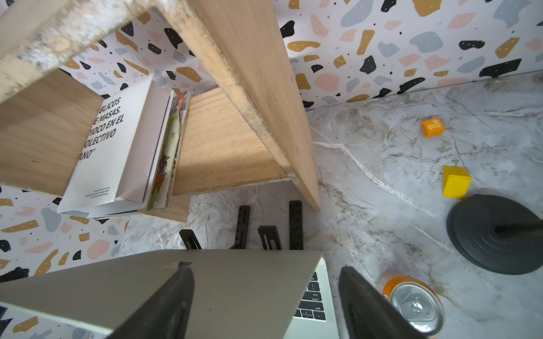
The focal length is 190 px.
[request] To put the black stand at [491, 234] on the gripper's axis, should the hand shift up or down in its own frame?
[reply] down
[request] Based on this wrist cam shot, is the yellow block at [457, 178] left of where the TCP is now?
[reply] Nope
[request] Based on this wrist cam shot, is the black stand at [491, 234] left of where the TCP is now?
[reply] Nope
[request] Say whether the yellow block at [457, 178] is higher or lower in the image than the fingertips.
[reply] Higher
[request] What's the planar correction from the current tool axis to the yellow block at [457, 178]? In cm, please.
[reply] 33.1 right, 7.6 down
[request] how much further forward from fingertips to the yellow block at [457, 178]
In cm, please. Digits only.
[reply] 23.2
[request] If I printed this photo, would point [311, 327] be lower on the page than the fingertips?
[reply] Yep
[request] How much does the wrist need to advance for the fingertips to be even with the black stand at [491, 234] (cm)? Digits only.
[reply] 16.1
